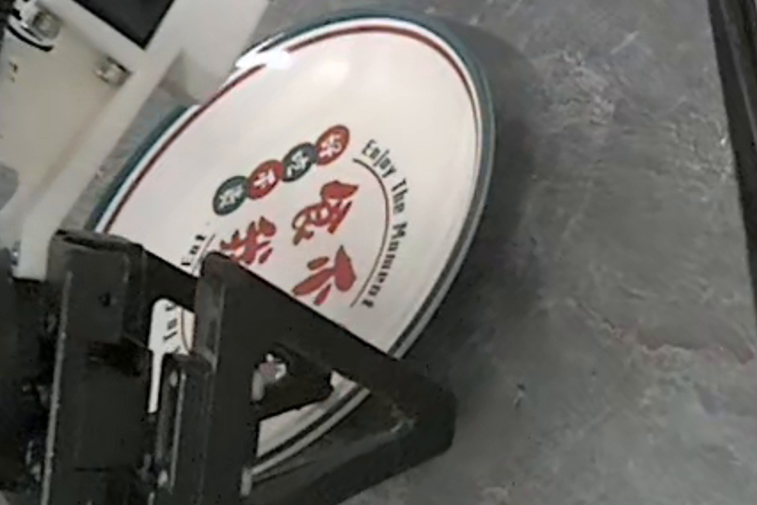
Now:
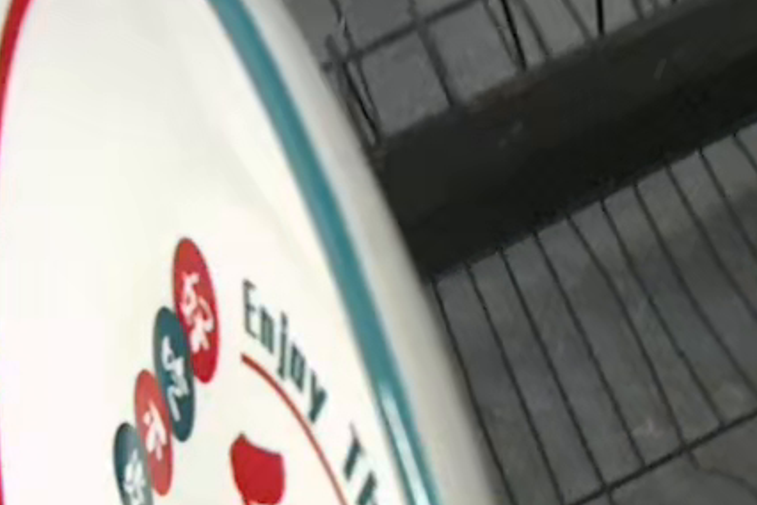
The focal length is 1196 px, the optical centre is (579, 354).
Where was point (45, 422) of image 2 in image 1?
moved
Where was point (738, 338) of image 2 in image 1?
out of view
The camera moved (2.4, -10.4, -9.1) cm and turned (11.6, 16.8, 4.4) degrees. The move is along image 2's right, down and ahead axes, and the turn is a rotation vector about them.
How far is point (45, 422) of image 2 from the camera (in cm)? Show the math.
Match in image 1: it moved, so can't triangulate
Estimated depth: about 19.6 cm
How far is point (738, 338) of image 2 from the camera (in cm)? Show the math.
Match in image 1: out of view, so can't triangulate
Estimated depth: about 50.7 cm
